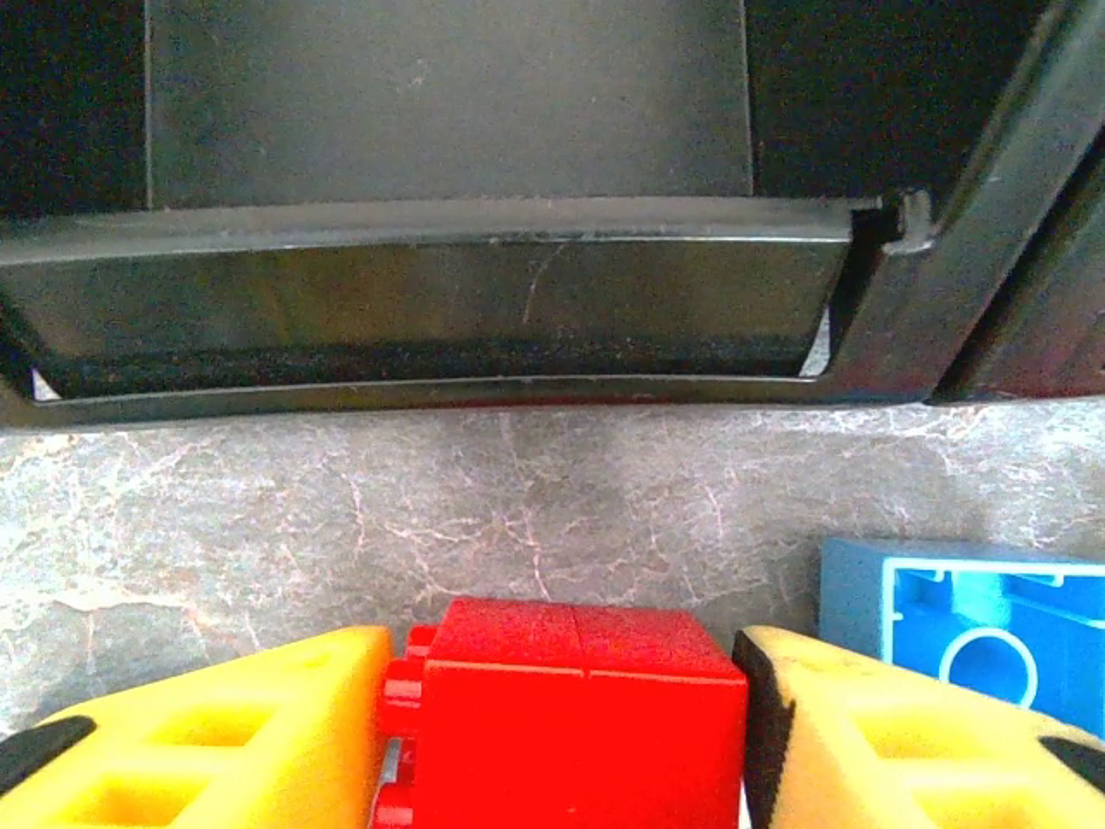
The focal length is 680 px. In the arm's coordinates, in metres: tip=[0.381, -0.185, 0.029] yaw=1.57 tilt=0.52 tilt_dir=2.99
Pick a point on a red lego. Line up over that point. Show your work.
Red lego: at (539, 715)
Going straight down, the gripper lands at: (552, 667)
Offset right in the picture ~ -0.002 m
Offset up in the picture ~ -0.001 m
Picture right, in the arm's axes = (cos(yaw), sin(yaw)) = (cos(1.57), sin(1.57)) = (0.001, 1.000)
Picture up, in the arm's axes = (-sin(yaw), cos(yaw)) = (-1.000, 0.001)
Move = offset right * picture right + offset up * picture up = -0.002 * (0.001, 1.000) + (-0.001) * (-1.000, 0.001) = (0.001, -0.002) m
New position = tip + move = (0.381, -0.185) + (0.001, -0.002) = (0.382, -0.187) m
Distance to move = sqrt(0.001**2 + (-0.002)**2) = 0.002 m
Lined up before moving (within 0.02 m)? 0.002 < 0.02, so yes
